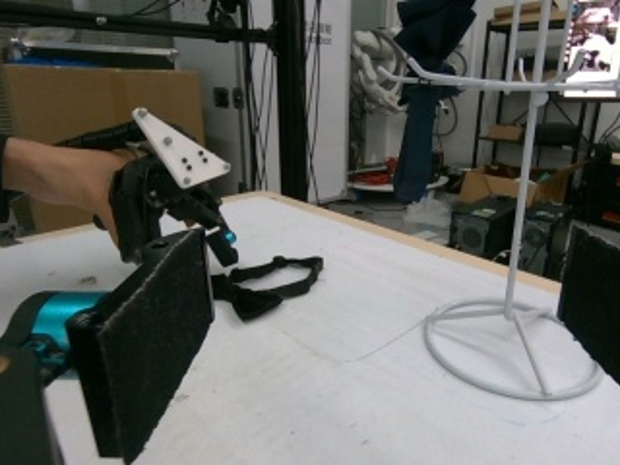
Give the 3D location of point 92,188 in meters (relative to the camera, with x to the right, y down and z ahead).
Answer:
(-0.189, -0.038, 0.382)

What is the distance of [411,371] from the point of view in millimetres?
312

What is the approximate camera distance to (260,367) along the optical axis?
1.055ft

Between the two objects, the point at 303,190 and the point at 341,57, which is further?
the point at 341,57

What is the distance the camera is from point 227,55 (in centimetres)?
223.4

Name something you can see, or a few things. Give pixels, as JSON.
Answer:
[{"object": "bow tie", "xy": [254, 295]}]

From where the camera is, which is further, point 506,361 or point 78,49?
point 78,49

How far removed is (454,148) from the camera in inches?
137.18

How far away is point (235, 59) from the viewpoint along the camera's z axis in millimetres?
2206

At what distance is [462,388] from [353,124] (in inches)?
121.07

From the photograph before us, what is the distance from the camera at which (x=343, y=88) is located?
8.570 ft

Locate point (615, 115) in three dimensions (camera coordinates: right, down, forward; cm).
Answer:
(202.0, -77.7, 261.8)

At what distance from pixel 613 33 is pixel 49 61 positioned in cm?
215.9

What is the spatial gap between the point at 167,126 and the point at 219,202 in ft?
0.360

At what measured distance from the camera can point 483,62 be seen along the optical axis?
3131mm

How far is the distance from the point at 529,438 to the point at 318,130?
2447mm

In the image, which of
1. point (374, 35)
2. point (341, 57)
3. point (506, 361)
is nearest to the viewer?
point (506, 361)

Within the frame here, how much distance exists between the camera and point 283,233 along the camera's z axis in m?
0.600
